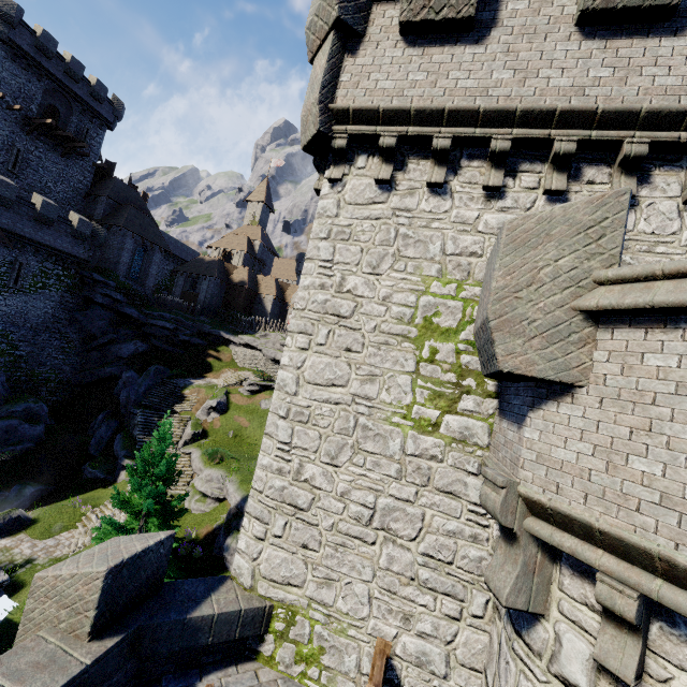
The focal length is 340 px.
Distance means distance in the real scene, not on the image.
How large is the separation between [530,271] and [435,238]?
2705 mm

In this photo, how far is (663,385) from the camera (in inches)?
122

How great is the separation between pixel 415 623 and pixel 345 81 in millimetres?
9897

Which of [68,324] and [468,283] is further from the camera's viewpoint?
[68,324]

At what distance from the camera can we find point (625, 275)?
3.48 m

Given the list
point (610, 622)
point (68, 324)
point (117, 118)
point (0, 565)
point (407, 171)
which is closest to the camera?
point (610, 622)

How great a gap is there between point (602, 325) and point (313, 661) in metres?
6.88

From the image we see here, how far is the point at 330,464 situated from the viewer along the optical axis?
6266mm

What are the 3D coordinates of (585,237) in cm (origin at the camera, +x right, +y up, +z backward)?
(269, 117, -381)

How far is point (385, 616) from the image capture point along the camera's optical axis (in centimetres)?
570

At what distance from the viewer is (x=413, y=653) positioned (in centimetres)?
553

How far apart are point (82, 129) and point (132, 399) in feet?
93.7

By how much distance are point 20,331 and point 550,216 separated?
126 ft

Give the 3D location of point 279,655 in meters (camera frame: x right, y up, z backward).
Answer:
(-1.12, -5.48, -6.04)

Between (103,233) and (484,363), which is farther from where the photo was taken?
(103,233)

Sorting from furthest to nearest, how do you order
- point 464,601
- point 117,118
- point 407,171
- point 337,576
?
point 117,118
point 407,171
point 337,576
point 464,601

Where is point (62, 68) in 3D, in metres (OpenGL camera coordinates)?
(-26.56, 26.05, -32.50)

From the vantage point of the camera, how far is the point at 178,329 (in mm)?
38312

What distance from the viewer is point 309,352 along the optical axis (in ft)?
21.8

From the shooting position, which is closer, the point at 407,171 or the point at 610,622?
the point at 610,622

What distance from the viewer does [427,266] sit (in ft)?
20.7

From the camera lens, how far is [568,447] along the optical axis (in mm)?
3648

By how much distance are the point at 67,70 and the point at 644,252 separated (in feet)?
157
